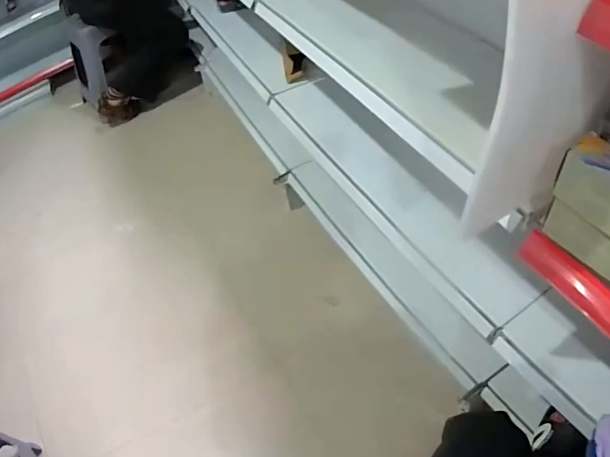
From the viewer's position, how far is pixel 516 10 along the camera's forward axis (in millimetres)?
310

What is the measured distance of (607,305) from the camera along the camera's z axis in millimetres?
493

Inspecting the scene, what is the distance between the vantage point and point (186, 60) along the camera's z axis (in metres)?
2.17

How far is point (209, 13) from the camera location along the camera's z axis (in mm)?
1787

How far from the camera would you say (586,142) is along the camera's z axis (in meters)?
0.47

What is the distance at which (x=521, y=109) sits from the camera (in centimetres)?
38.7

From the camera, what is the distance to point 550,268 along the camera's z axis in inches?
21.90

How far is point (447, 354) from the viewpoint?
3.538 feet
